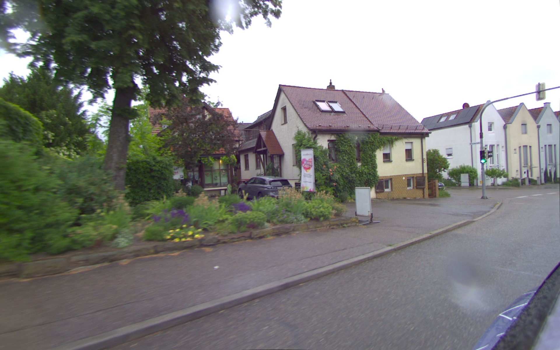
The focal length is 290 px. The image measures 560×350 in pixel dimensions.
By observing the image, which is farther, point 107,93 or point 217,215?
point 107,93

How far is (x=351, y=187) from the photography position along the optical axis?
17035 mm

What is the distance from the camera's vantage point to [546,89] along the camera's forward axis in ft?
54.6

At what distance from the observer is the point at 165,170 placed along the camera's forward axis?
12177 mm

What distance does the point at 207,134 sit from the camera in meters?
12.8

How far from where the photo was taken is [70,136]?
17751 millimetres

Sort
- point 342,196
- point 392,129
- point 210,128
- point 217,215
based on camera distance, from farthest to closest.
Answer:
point 392,129, point 342,196, point 210,128, point 217,215

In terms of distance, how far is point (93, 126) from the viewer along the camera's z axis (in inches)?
458

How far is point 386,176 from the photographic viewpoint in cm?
1848

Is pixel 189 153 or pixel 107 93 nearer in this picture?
pixel 107 93

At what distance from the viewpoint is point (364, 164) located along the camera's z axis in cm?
1767

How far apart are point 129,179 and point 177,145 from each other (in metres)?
2.61

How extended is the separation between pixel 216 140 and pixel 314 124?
20.1ft

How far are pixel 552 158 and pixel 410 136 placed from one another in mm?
33608

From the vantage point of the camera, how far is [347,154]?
17.0 meters

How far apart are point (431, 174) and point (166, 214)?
2205cm

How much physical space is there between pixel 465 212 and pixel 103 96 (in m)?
13.1

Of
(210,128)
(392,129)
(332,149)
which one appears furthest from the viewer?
(392,129)

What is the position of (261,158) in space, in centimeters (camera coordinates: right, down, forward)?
(-110, -96, 2207)

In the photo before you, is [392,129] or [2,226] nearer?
[2,226]

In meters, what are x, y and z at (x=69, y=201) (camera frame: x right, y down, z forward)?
(-4.07, 0.56, 5.70)

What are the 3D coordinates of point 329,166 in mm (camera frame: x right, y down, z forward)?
(3049, -290, 16500)

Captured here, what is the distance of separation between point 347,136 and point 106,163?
12.9m
